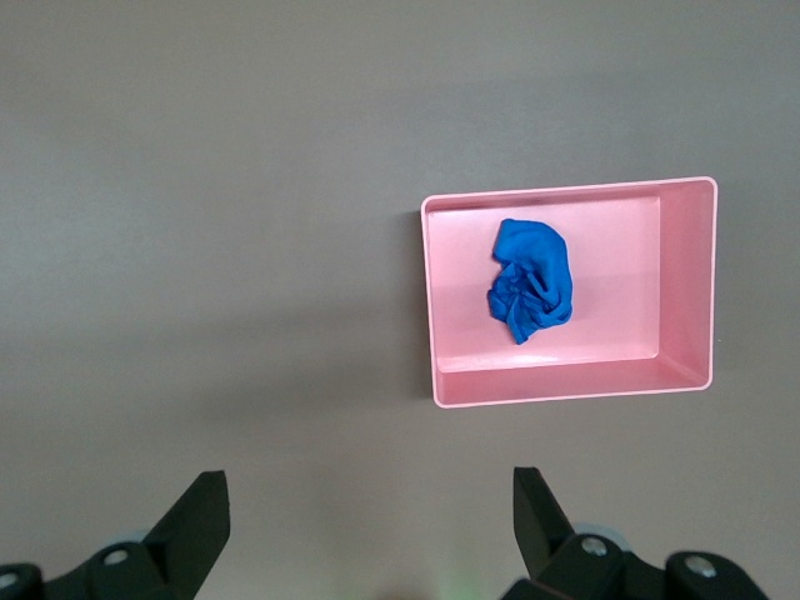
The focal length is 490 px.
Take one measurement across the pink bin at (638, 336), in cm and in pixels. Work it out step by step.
Real size ~ 32.9 cm
Edges: (427, 302), (713, 283)
Size in pixels = sqrt((713 - 427)**2 + (302 - 283)**2) = 287 px
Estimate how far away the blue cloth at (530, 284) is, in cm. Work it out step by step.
Real size ~ 14.3 cm
Edges: (530, 221), (530, 335)
Size in pixels = 335 - 221 = 114 px
Distance from the camera = focal length * real size / size in pixels = 490 * 14.3 / 114 = 61.5 cm
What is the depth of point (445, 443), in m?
0.67
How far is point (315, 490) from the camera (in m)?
0.68
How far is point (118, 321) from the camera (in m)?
0.64
